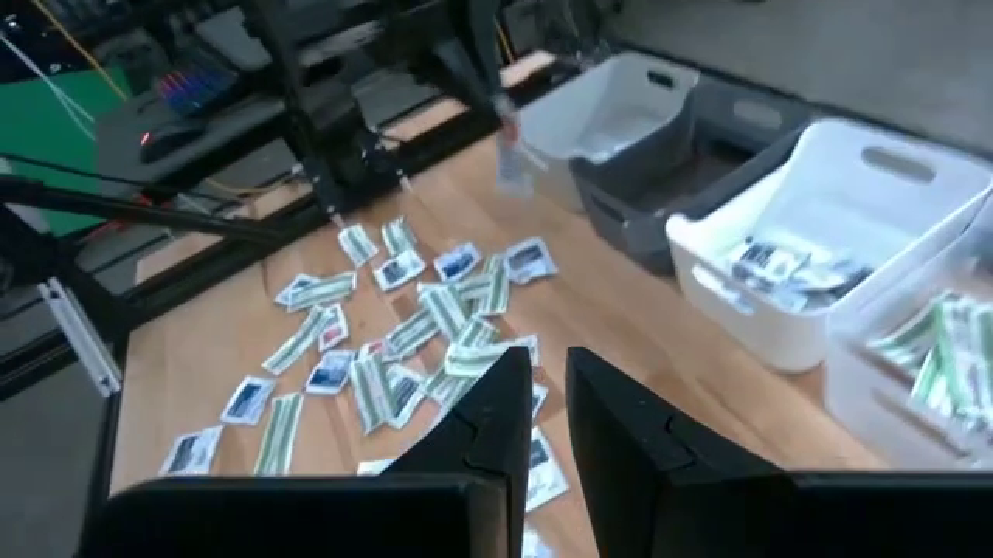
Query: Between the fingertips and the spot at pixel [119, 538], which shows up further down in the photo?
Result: the spot at pixel [119, 538]
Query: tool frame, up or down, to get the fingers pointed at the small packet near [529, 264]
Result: down
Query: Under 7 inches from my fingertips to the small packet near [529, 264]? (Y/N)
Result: N
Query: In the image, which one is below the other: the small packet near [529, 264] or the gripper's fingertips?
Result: the gripper's fingertips
